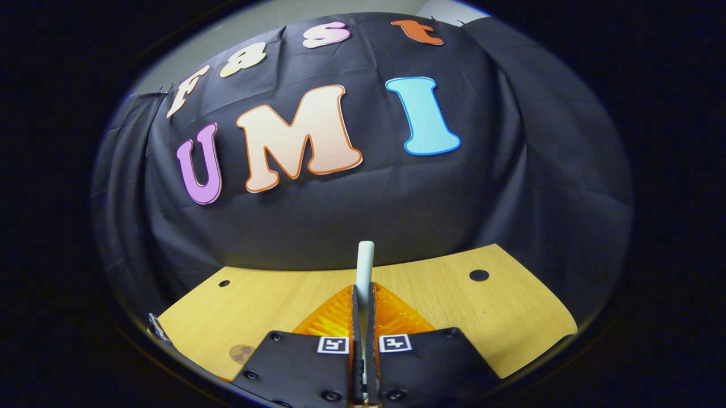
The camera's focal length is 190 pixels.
Operator: Tell me if the point at [323, 254] is nearer to the camera than 40 centimetres. Write 1 for yes and 0 for no.
Robot: 0
Operator: Tell me if the point at [481, 122] is nearer to the camera than 90 centimetres. Write 1 for yes and 0 for no.
Robot: 1
Operator: Tell me if the point at [377, 240] is nearer to the camera than 90 centimetres. Write 1 for yes and 0 for no.
Robot: 1
Operator: Tell me if the point at [310, 157] is nearer to the camera than 20 centimetres. Write 1 for yes and 0 for no.
Robot: 0
Operator: Tell me if the point at [418, 238] is nearer to the camera than 90 centimetres. Write 1 for yes and 0 for no.
Robot: 1
Operator: Tell me if the point at [468, 192] is nearer to the camera than 21 centimetres. Write 1 for yes and 0 for no.
Robot: 0
Operator: Find the distance between the point at [377, 240] and the point at [468, 192].
Robot: 32.0 centimetres.
Operator: What's the camera depth reading for the point at [484, 237]?
Robot: 52.8 centimetres.
